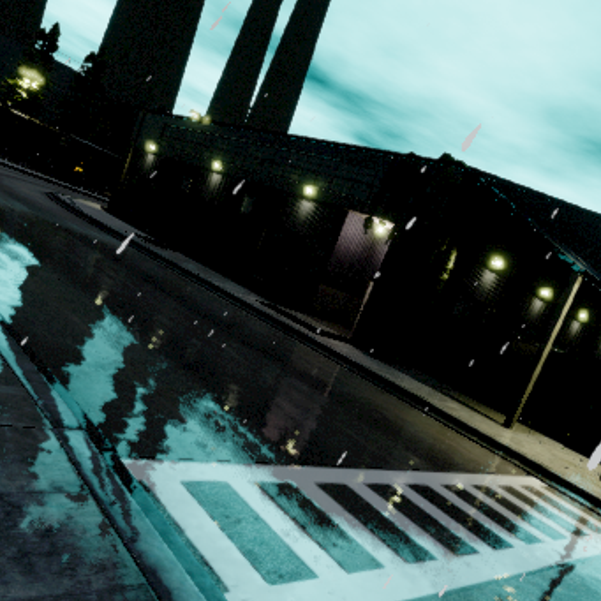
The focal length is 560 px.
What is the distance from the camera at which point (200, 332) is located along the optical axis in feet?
49.4

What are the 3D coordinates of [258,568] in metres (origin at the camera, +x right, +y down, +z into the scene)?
(-0.39, 2.53, 5.13)

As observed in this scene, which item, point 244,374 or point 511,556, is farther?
point 244,374

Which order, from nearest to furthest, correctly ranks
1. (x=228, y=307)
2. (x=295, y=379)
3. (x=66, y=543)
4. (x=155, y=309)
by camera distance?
1. (x=66, y=543)
2. (x=295, y=379)
3. (x=155, y=309)
4. (x=228, y=307)

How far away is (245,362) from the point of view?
1359 cm

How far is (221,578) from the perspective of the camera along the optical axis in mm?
4780

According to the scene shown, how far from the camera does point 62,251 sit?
64.6 ft

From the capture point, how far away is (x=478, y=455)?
13.0 m

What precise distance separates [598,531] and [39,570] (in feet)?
34.8

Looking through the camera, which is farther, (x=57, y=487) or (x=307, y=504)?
(x=307, y=504)

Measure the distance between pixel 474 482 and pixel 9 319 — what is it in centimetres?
894

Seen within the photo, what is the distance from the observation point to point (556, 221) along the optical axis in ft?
85.0

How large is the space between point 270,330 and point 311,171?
35.4 ft

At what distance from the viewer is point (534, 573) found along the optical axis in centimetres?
722

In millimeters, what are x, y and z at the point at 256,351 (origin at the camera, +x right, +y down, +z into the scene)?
(-1128, 1468, 15362)

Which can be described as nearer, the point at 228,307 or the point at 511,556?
the point at 511,556

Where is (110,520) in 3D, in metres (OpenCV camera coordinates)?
(-1.53, 1.82, 4.62)

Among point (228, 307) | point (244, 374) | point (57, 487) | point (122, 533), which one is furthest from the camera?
point (228, 307)

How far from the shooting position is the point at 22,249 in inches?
674

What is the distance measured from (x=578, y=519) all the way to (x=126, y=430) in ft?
30.2

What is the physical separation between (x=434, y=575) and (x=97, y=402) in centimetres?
488

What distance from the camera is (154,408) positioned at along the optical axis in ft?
27.3

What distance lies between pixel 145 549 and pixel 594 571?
7.36 meters
